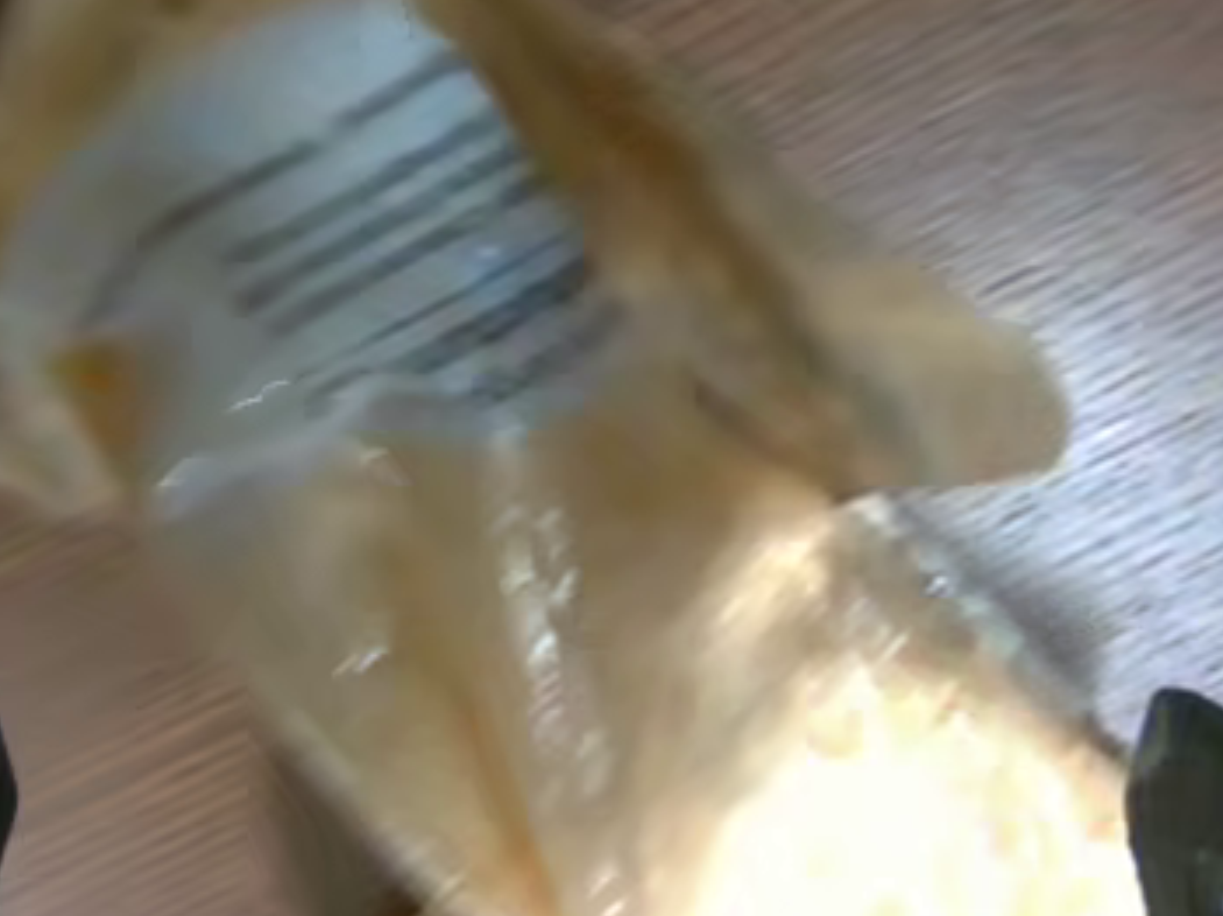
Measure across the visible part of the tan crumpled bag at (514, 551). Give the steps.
Physical size: about 9.7 cm
Opposite edges: (335, 795), (788, 178)
Apparent size = sqrt((788 - 335)^2 + (795 - 178)^2) = 765 px
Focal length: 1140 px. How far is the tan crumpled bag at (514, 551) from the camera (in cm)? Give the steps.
Depth = focal length * physical size / apparent size = 1140 * 9.7 / 765 = 14.5 cm
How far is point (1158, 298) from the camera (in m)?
0.139
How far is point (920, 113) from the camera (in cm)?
13.0
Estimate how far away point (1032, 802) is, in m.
0.154
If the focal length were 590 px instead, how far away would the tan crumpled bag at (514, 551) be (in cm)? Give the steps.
Depth = focal length * physical size / apparent size = 590 * 9.7 / 765 = 7.5 cm
